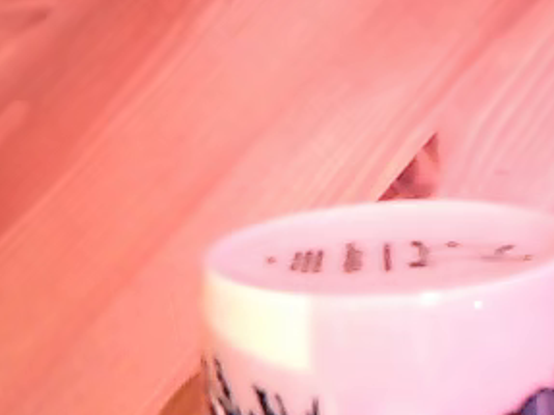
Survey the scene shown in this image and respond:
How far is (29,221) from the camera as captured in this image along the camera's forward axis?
308mm

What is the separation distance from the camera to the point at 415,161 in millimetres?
293

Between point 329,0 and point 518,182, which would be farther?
point 329,0

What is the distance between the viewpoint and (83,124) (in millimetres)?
316

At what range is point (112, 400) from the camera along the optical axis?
285mm

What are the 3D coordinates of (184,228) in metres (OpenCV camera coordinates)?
(-0.031, 0.007, 0.298)

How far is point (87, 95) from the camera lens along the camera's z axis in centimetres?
31.9

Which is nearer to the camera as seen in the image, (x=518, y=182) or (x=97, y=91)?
(x=518, y=182)

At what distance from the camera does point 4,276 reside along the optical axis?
0.997 feet

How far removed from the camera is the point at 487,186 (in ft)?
0.937

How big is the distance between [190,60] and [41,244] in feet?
0.267

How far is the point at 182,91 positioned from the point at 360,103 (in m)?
0.062

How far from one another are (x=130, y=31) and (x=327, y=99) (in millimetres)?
76

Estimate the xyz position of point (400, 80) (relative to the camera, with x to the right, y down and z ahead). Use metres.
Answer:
(0.043, -0.044, 0.302)

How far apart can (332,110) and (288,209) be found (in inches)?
1.51

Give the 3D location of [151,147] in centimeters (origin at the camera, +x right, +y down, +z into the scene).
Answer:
(-4.3, -2.0, 31.0)

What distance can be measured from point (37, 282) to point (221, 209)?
65mm

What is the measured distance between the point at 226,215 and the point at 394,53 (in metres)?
0.081

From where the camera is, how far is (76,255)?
0.302 metres

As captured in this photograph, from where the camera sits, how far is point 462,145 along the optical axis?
291 mm
